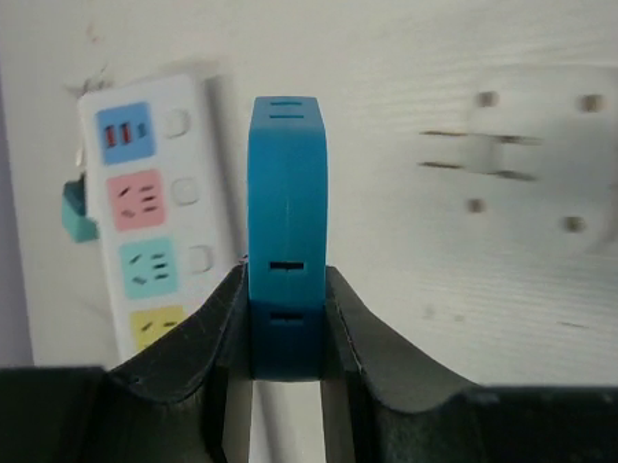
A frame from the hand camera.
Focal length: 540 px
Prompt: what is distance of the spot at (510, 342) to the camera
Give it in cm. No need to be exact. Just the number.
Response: 22

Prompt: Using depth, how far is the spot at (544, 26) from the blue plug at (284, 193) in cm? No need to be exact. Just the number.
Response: 14

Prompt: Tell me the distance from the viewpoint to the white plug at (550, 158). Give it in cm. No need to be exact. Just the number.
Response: 18

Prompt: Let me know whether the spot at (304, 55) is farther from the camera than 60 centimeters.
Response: No

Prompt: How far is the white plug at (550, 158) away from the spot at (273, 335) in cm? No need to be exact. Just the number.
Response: 12

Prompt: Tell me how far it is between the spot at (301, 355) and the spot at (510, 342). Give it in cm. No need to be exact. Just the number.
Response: 13

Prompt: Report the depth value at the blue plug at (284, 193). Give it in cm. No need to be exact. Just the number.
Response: 11

